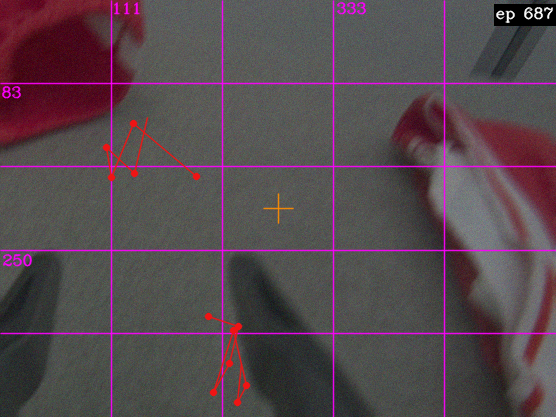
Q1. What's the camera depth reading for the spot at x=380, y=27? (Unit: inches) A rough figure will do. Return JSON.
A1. {"estimate_in": 27}

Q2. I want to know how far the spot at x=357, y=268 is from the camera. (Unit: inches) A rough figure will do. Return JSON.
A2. {"estimate_in": 8}

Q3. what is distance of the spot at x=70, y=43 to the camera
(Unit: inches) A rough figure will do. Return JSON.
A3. {"estimate_in": 9}

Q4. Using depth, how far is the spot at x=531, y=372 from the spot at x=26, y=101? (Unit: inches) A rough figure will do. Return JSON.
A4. {"estimate_in": 10}

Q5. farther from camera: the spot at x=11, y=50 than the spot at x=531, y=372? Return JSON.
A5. {"estimate": true}

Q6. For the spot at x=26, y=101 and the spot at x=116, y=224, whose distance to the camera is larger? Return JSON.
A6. {"estimate": "spot at x=26, y=101"}

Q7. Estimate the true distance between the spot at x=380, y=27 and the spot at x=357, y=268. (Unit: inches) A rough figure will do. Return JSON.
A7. {"estimate_in": 23}

